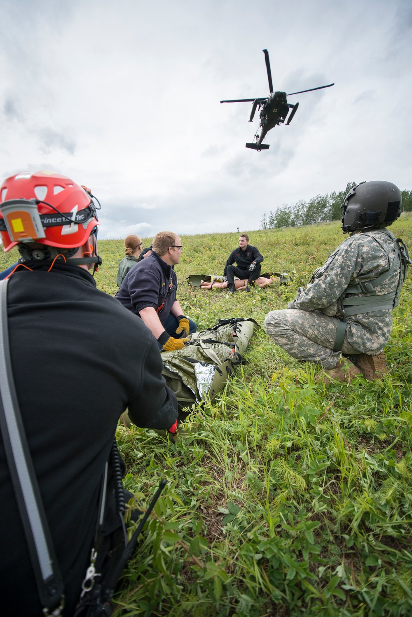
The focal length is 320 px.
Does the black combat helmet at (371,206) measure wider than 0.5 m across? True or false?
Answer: false
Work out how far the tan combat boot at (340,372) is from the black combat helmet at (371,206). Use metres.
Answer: 0.74 m
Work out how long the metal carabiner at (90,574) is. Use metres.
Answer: 0.10 m
